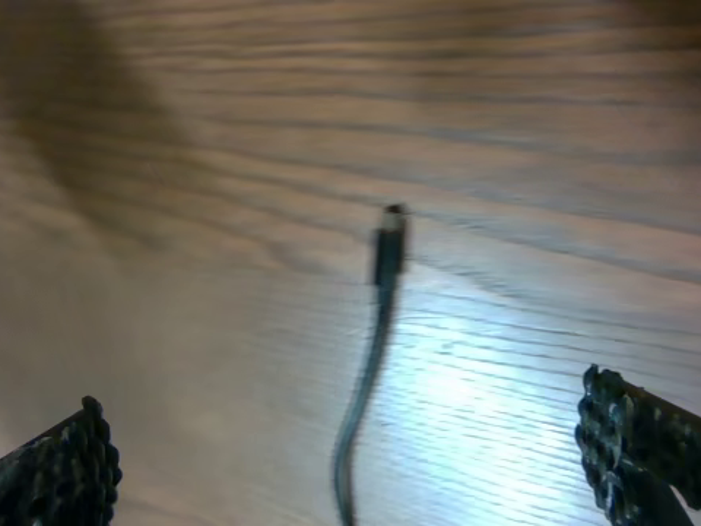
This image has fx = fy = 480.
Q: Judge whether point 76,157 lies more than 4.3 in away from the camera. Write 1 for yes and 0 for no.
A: 1
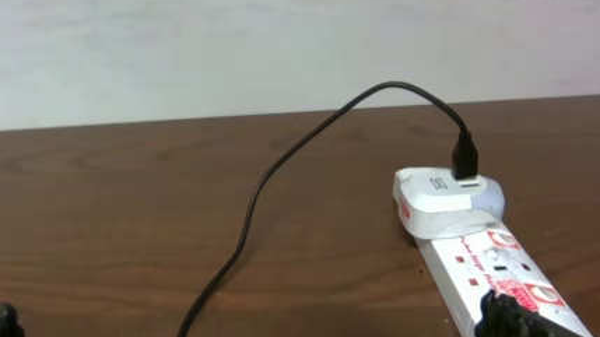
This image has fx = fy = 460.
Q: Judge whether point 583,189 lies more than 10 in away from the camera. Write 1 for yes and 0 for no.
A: 1
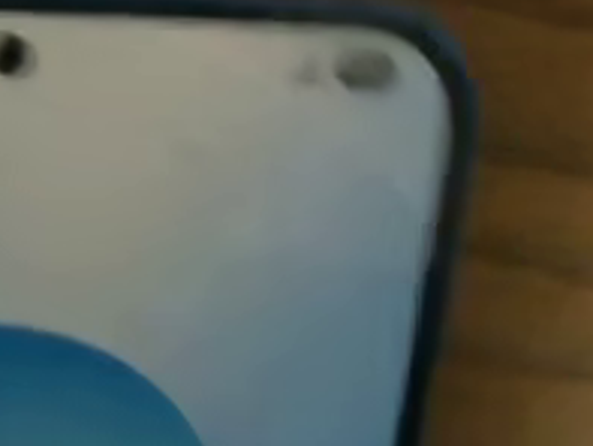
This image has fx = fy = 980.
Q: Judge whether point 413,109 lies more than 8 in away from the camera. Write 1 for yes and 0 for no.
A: 0
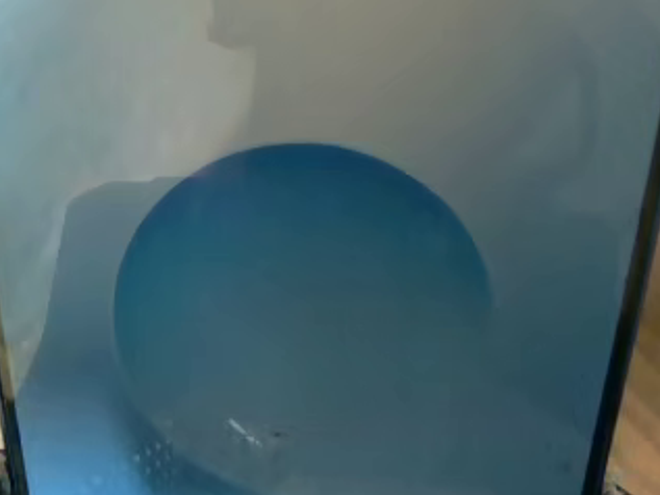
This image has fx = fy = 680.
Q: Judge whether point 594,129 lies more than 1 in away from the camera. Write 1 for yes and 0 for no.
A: 1
